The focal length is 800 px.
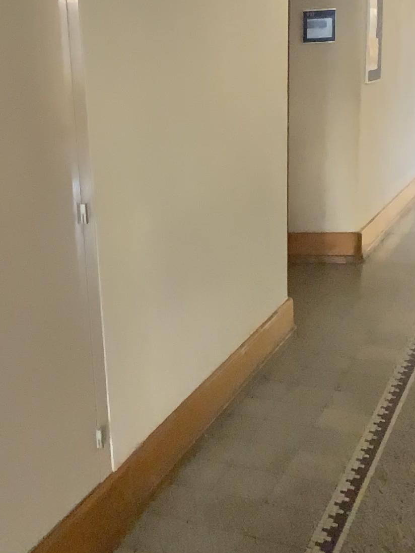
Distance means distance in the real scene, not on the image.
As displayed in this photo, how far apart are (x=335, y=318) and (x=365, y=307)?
29 cm

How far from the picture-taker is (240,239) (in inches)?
139

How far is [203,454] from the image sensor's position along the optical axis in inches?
122

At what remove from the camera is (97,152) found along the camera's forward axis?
2.37 metres

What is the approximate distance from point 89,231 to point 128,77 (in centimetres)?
53

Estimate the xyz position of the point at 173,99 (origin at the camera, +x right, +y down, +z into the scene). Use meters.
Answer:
(-0.12, -0.63, 2.83)

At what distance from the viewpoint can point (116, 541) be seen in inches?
101

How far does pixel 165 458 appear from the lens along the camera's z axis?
293cm

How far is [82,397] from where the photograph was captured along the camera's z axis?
239 centimetres

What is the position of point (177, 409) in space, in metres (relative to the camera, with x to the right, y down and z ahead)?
(-0.12, 0.50, 3.06)

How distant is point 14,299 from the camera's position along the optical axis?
201cm

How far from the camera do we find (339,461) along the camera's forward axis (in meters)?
3.05

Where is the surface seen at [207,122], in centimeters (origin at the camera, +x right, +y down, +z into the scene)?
(0, -60, 312)

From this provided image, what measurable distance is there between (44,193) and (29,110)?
0.73 ft

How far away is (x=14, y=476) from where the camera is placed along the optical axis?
209cm
